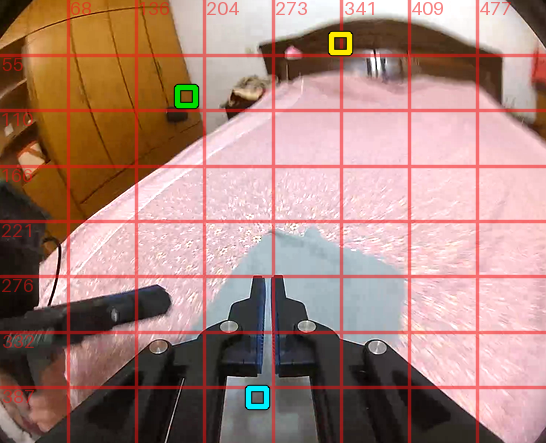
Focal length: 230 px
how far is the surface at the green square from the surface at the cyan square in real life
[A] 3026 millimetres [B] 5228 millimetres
[A]
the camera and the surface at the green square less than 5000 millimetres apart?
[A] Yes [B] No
[A]
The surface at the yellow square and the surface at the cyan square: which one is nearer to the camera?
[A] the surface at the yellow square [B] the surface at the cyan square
[B]
